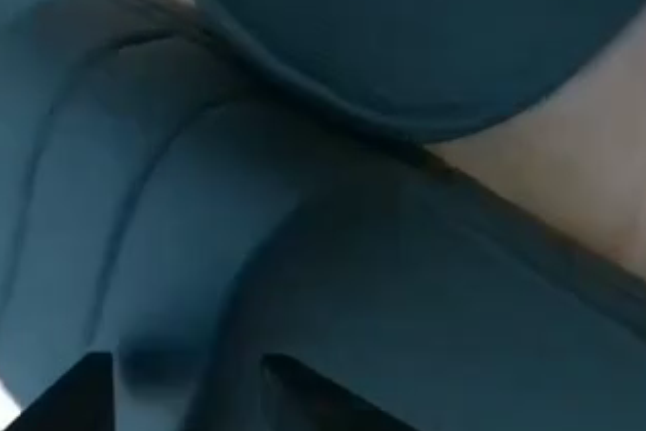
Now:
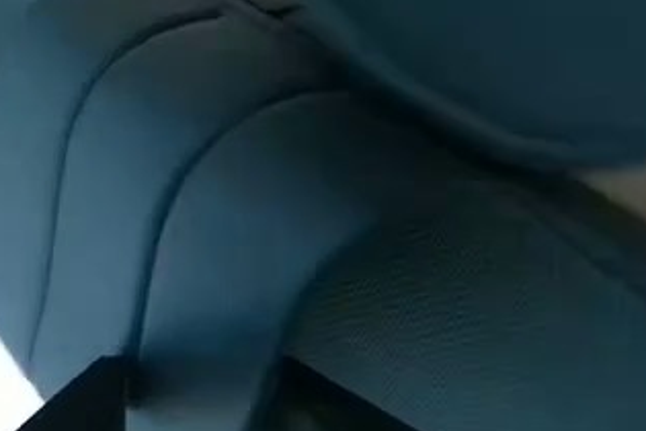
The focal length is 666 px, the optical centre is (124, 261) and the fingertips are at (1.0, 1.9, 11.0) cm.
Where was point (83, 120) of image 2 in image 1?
[54, 128]
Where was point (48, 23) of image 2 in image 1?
[19, 43]
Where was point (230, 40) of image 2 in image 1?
[179, 54]
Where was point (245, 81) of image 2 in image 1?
[192, 88]
